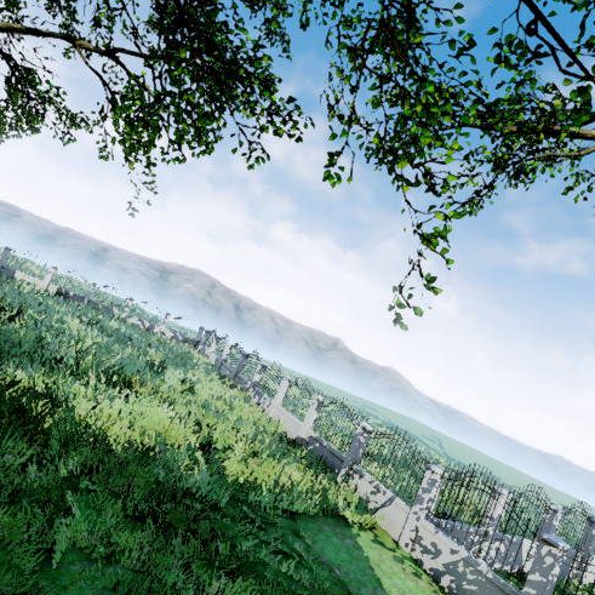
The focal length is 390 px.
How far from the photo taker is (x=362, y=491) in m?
11.9

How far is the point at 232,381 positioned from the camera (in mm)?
24169

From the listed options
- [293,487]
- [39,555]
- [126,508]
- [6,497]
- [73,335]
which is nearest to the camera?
[39,555]

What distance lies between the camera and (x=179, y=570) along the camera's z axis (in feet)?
16.9

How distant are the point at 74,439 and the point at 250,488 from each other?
4.26m

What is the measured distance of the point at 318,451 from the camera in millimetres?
14355

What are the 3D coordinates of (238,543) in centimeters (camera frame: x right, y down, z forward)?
(-107, 447, 679)

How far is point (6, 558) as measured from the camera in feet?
14.8

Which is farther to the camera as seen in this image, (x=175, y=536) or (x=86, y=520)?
(x=175, y=536)

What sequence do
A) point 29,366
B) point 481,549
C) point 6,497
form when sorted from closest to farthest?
1. point 6,497
2. point 29,366
3. point 481,549

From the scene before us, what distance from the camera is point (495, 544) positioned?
37.9 feet

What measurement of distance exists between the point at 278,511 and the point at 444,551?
4.20 metres

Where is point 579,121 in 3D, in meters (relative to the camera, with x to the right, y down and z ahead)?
(5.07, -3.13, 7.07)

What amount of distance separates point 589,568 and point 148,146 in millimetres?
22273

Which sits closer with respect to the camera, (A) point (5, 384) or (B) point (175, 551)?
(B) point (175, 551)

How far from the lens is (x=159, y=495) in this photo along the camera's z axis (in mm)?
7333

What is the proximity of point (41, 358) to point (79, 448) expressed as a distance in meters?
5.33

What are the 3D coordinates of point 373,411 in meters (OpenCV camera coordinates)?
(12.15, 18.27, 60.53)

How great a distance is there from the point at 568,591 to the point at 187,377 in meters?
17.5

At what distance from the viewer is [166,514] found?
6.75m

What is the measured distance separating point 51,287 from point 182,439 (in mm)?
25866

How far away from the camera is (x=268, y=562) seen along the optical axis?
663 cm

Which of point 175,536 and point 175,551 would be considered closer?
point 175,551
